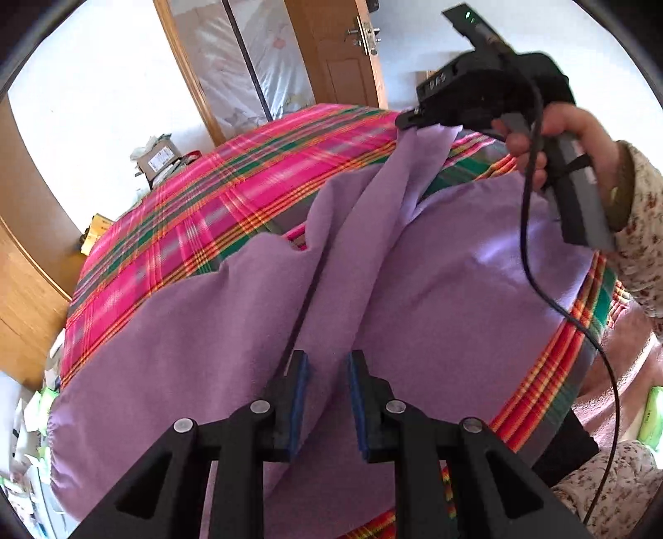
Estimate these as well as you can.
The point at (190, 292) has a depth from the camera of 18.4 cm.
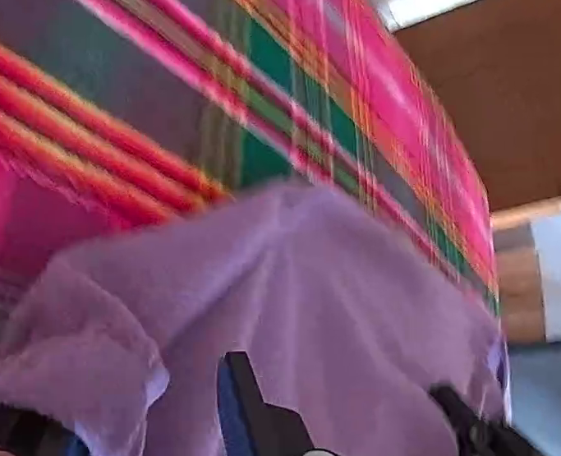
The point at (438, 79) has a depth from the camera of 161.5 cm.
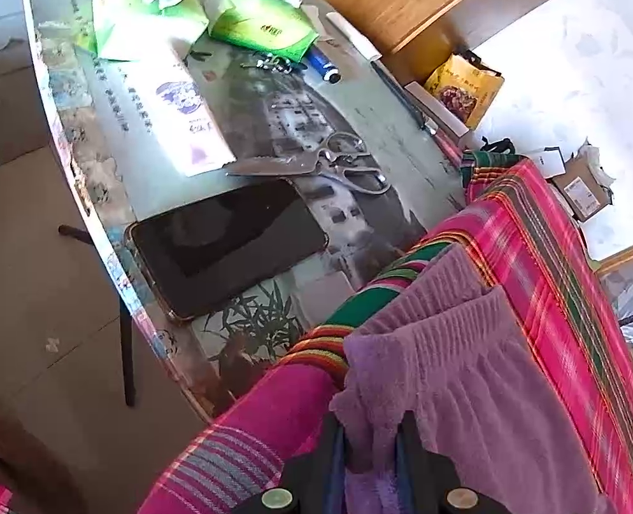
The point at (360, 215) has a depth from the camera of 41.3 cm.
